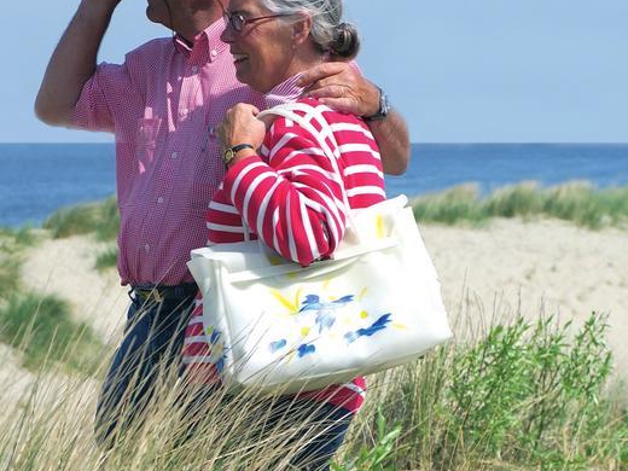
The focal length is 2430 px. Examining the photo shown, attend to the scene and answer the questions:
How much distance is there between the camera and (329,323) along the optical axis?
15.6 feet

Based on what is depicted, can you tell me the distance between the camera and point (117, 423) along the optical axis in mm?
5078

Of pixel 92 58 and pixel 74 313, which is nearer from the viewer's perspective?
pixel 92 58

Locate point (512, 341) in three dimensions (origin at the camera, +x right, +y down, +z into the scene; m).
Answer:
(0.76, 0.40, 9.33)

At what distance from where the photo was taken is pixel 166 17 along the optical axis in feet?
19.5

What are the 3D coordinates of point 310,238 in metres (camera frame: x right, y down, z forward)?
(-0.01, 0.01, 4.64)

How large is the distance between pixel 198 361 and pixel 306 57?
0.76 metres

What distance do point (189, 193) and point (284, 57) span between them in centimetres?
56

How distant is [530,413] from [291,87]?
16.1 feet

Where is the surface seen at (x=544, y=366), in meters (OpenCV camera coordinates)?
(0.94, 0.53, 9.93)

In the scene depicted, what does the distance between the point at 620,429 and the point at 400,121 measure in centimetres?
492

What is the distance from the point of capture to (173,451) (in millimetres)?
4941

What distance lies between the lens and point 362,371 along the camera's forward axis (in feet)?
15.7

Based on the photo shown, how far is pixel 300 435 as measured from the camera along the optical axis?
545cm

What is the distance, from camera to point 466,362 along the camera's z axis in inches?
366

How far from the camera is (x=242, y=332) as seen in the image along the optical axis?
15.3 feet

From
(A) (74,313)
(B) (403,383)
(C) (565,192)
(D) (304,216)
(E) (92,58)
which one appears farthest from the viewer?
(C) (565,192)

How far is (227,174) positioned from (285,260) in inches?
8.1

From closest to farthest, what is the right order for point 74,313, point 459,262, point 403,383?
point 403,383 < point 74,313 < point 459,262

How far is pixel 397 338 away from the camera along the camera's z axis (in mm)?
4786

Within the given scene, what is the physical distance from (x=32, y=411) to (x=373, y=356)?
0.72 m

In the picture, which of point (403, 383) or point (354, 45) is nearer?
point (354, 45)
